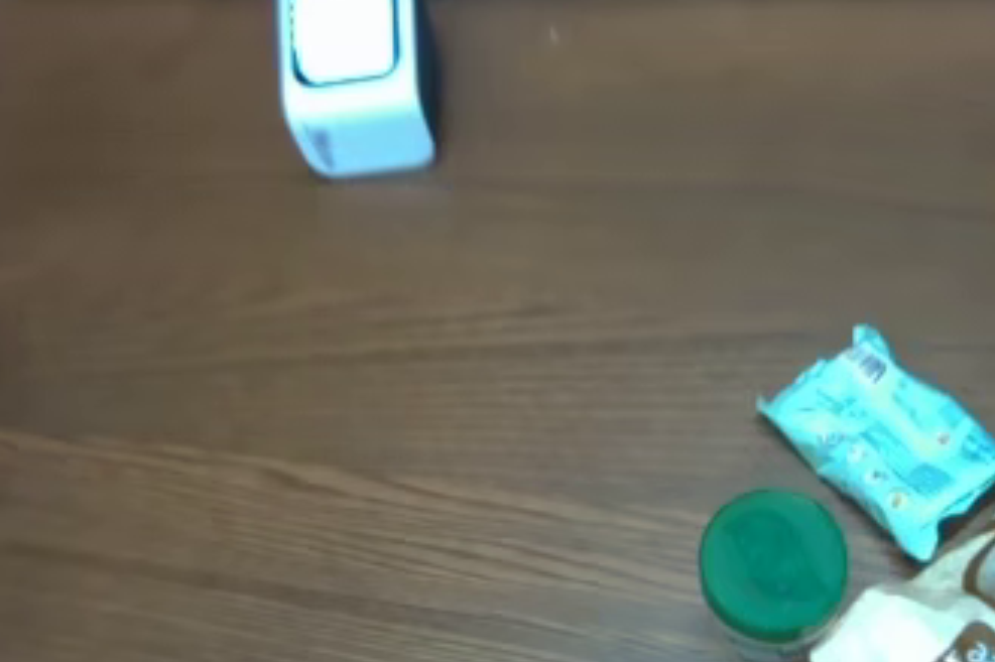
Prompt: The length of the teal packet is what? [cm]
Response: 11.5

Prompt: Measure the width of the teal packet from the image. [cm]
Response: 7.0

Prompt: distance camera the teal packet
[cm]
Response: 50.7

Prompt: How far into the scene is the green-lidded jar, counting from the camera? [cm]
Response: 43.3

